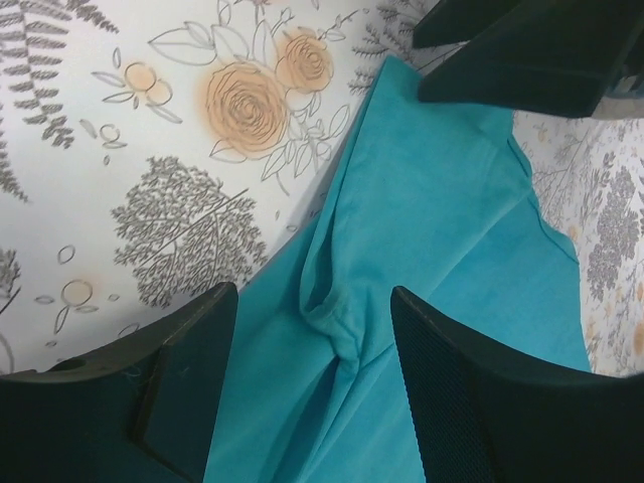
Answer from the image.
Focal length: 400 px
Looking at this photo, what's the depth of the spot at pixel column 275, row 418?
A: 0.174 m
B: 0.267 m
A

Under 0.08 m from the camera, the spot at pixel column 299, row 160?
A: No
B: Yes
A

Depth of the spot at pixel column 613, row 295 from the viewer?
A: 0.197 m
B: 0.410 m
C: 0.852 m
B

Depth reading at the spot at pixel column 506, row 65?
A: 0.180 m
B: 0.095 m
A

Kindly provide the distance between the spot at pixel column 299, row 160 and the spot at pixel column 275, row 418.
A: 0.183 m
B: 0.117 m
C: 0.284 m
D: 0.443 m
B

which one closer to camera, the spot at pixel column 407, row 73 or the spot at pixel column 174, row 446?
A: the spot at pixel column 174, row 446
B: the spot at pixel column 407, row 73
A

